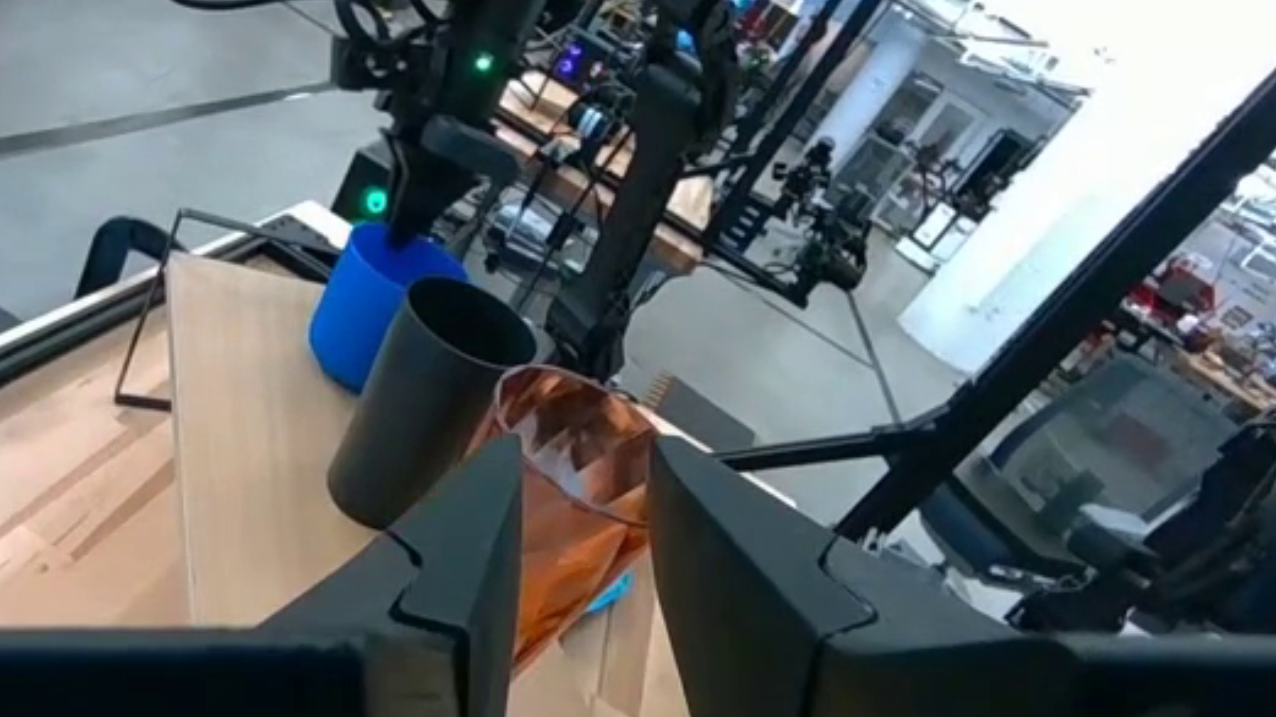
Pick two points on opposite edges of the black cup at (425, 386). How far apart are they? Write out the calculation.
Actual span ≈ 14.5 cm
Edge pixels: (340, 508), (491, 294)
Apparent span = √((491 - 340)² + (508 - 294)²) = 262 px
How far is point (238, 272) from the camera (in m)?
0.575
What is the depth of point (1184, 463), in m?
2.199
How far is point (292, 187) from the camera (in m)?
3.223
